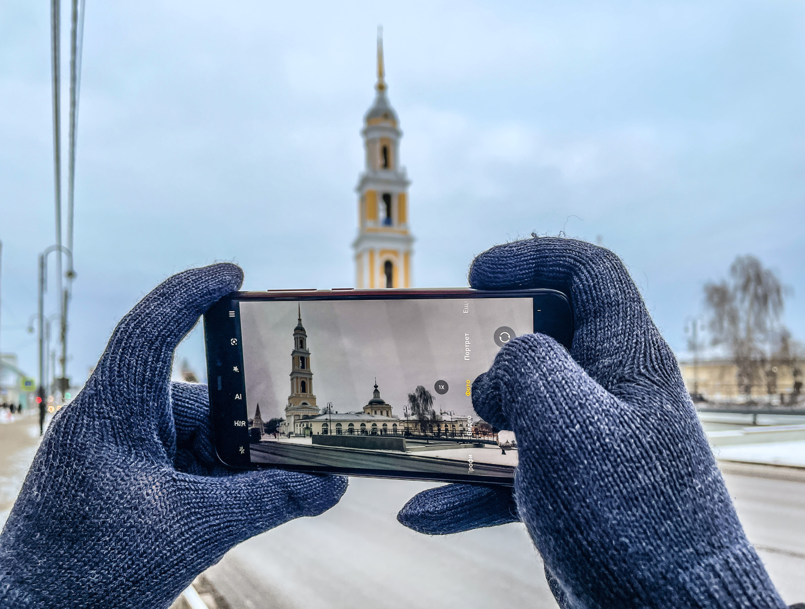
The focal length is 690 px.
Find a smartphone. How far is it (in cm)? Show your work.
Position in the image: (368, 379)
Endpoints: (210, 388), (567, 347)
Apparent size = sqrt((567 - 210)**2 + (388 - 347)**2) = 359 px
Real size ~ 15.8 cm
Depth = focal length * real size / apparent size = 690 * 15.8 / 359 = 30.4 cm
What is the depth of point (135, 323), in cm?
27.8
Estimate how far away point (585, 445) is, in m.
0.221
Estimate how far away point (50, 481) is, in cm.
25.6
